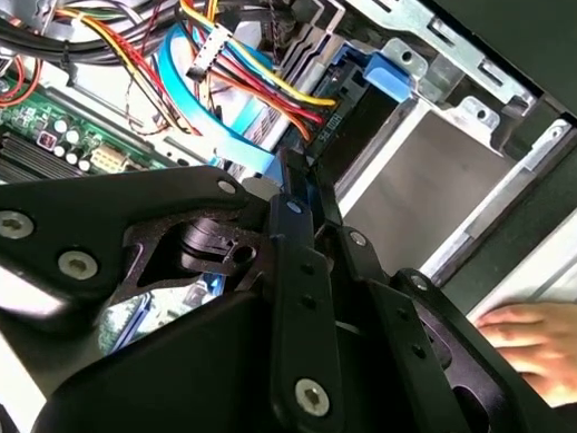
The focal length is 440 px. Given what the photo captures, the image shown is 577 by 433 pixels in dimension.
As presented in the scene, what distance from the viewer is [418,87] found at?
0.517 feet

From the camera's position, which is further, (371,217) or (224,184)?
(371,217)

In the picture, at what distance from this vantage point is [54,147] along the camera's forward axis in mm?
287

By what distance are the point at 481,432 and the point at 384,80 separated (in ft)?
0.349

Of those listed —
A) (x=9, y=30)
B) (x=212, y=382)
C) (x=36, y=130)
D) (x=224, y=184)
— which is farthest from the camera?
(x=36, y=130)

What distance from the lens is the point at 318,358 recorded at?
0.073 meters

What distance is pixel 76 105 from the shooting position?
11.39 inches

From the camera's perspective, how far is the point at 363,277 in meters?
0.111

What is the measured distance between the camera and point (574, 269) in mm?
399

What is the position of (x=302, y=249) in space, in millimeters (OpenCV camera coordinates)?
(3, 8, 100)

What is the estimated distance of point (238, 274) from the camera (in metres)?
0.114

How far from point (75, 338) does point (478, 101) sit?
0.147 metres

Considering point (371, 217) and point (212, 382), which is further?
point (371, 217)

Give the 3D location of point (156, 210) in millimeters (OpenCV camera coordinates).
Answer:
(-27, -1, 90)

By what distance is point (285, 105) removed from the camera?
0.155 metres

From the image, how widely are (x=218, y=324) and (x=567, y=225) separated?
0.387 metres

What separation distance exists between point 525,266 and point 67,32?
39.5cm

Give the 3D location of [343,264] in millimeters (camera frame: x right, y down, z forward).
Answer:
(14, 12, 116)

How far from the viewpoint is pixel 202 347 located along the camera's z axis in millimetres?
73

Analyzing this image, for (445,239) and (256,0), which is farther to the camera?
(256,0)

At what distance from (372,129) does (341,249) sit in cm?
6.3

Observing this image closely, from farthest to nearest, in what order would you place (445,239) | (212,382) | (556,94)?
(445,239)
(556,94)
(212,382)

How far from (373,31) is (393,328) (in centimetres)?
11.0
